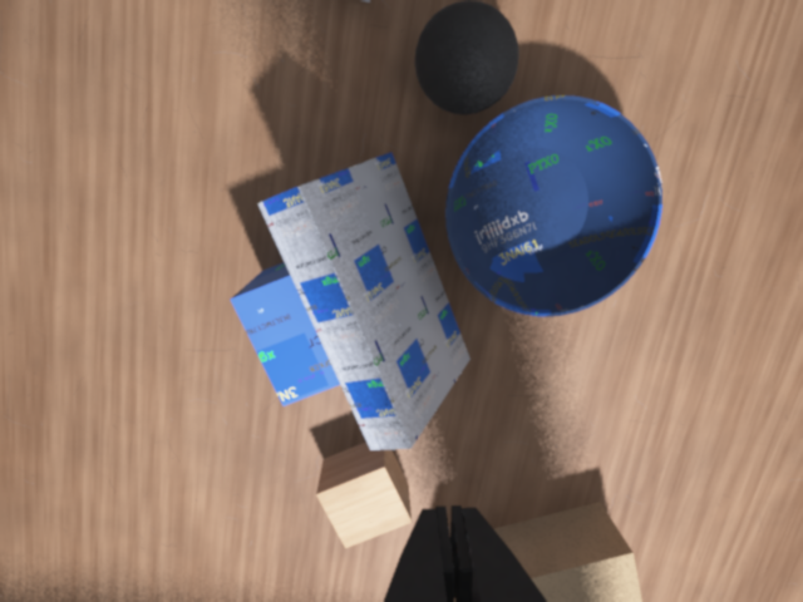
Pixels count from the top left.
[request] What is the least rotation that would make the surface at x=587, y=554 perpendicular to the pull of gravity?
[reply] about 90 degrees
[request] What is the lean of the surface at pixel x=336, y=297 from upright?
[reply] about 60 degrees
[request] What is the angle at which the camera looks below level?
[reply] about 75 degrees
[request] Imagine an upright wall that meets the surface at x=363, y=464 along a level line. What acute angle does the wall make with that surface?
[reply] about 0 degrees
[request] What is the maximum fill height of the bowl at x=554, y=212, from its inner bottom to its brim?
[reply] about 4.3 centimeters
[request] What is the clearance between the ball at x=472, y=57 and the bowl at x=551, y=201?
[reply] about 0.8 centimeters
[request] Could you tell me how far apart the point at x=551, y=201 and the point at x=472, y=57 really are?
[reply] about 11.2 centimeters
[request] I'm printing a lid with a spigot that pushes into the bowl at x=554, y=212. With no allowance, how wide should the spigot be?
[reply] about 11.9 centimeters
